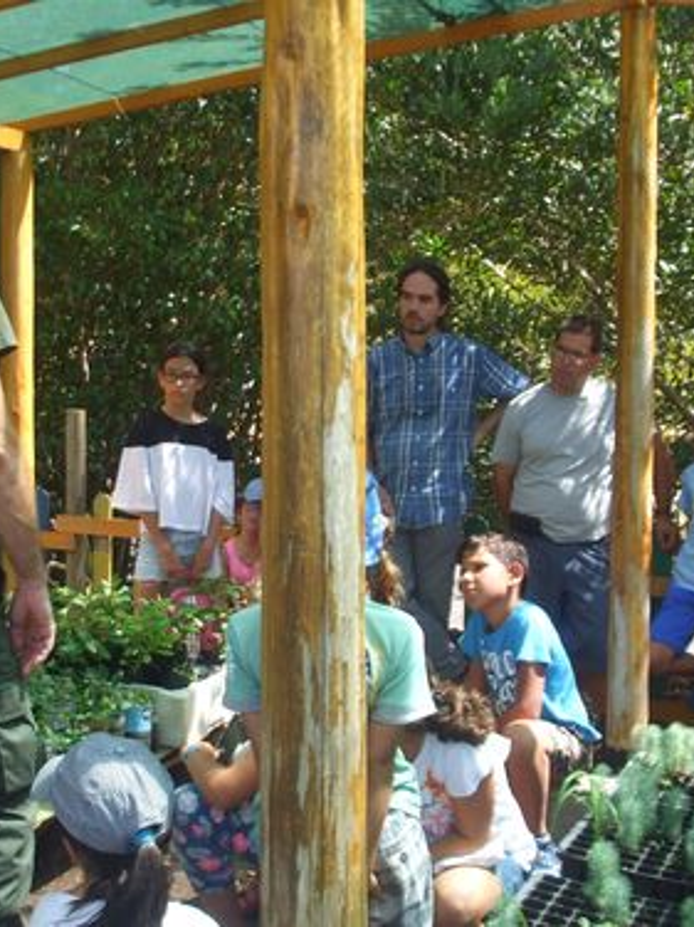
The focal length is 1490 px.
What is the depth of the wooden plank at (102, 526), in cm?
678.9
